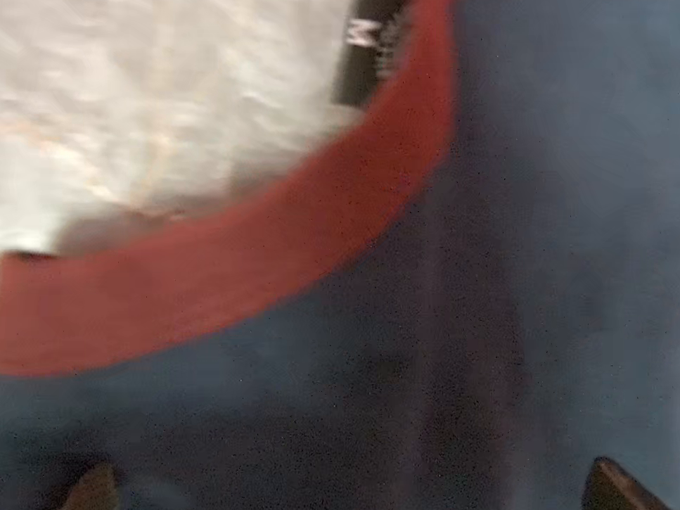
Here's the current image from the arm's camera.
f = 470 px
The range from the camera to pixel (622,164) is 11.5 cm.
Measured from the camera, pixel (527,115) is 11.2 cm away.
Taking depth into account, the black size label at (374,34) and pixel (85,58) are 6.1 cm apart.
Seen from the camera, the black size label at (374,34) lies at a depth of 10.5 cm.
